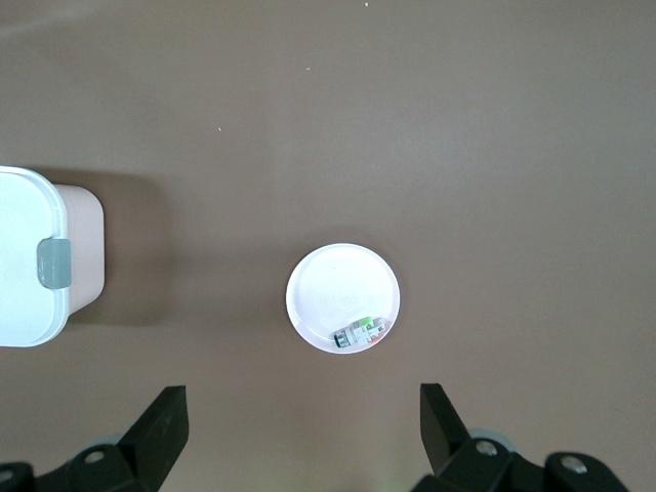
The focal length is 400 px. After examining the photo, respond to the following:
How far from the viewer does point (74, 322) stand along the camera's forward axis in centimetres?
68.0

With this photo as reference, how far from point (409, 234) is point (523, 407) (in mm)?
363

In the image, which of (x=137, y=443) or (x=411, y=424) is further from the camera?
(x=411, y=424)

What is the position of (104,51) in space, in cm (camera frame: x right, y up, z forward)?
(-35.6, 30.9, 61.8)

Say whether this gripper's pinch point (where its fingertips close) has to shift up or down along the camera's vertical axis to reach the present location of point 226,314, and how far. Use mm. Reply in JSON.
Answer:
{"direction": "down", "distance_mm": 53}

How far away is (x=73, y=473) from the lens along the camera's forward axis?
0.10 metres

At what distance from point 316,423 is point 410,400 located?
17.0 centimetres

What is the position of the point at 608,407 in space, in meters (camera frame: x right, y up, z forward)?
(0.477, -0.275, 0.675)

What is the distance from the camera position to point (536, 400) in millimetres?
677

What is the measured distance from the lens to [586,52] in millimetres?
599

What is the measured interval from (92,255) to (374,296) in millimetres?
446

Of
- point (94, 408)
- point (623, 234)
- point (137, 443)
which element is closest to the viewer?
point (137, 443)

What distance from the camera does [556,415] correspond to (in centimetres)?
68.0

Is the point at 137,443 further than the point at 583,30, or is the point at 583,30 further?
the point at 583,30

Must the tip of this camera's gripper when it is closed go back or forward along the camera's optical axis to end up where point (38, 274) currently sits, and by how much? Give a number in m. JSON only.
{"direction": "forward", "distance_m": 0.343}

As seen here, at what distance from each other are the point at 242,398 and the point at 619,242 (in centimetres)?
68.1

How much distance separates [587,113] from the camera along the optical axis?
611 mm

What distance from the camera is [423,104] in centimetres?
61.6

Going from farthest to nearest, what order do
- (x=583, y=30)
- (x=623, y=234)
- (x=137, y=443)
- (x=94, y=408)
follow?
(x=94, y=408)
(x=623, y=234)
(x=583, y=30)
(x=137, y=443)

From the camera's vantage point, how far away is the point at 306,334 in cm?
65.7

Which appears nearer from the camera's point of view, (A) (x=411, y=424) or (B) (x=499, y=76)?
(B) (x=499, y=76)

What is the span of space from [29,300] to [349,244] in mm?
447

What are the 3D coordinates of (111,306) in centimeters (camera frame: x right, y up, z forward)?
(-37.5, -10.2, 67.5)

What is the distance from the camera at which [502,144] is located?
62.1 centimetres

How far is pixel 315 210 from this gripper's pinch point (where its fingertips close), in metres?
0.49

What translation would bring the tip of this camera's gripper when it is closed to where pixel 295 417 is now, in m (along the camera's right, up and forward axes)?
(-0.050, -0.239, 0.530)
